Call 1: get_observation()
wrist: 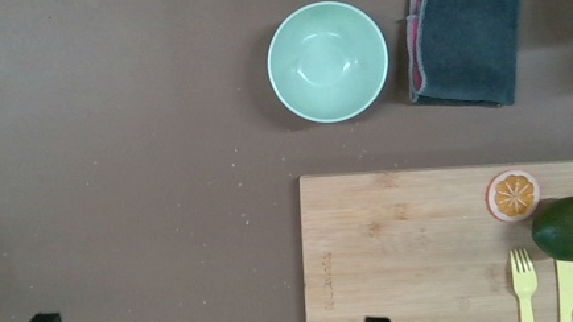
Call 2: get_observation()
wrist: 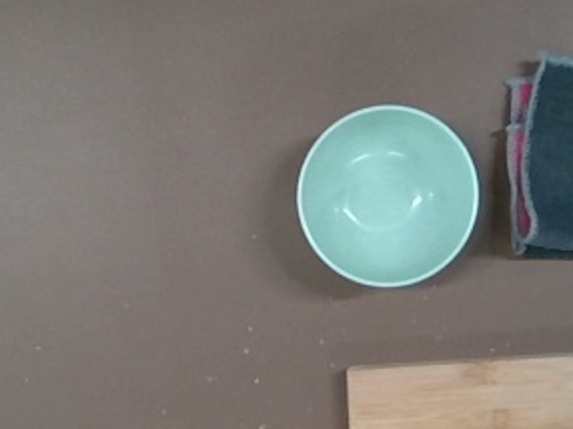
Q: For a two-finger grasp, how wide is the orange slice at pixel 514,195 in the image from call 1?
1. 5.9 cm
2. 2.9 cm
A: 1.
